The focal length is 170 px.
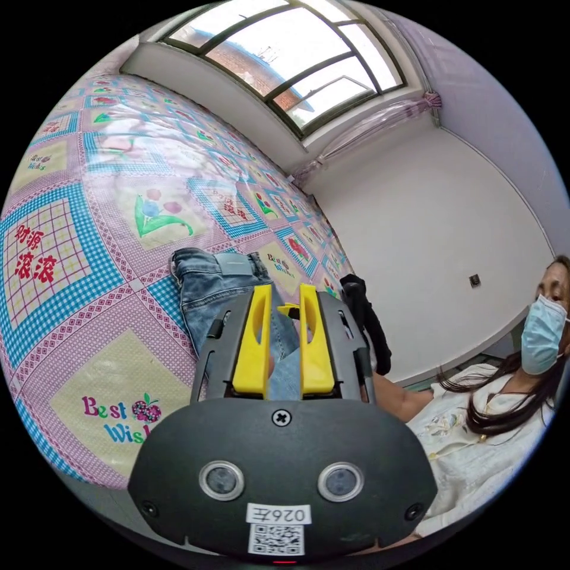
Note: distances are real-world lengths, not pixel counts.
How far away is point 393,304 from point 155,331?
4.974 ft

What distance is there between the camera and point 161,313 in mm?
208

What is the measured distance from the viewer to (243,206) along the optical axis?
21.74 inches

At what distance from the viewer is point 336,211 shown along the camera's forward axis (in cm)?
168.5

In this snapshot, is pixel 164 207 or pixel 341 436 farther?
pixel 164 207

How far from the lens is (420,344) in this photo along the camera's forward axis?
103.8cm

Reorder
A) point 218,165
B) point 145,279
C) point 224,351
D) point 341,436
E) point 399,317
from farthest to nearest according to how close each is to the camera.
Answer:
1. point 399,317
2. point 218,165
3. point 145,279
4. point 224,351
5. point 341,436

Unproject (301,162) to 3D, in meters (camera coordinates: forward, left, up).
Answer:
(1.629, -0.166, 1.507)

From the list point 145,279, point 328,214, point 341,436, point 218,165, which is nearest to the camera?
point 341,436

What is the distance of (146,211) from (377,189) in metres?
1.851

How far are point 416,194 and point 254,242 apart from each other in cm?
159.4

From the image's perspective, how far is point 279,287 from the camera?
1.638ft

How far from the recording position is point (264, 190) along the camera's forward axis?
0.820 m

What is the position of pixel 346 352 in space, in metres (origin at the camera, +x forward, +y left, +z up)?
(0.074, -0.028, -0.030)

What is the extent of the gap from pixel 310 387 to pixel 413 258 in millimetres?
1544

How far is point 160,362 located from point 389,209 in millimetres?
1811

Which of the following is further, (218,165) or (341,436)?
(218,165)

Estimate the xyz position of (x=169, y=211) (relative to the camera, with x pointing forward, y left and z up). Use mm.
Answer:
(285, 256, 171)

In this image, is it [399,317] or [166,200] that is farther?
[399,317]

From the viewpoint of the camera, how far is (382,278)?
1.335m

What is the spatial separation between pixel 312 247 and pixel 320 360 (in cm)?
94.3

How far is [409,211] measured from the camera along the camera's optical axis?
115.9 centimetres

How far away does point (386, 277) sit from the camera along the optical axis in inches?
51.41
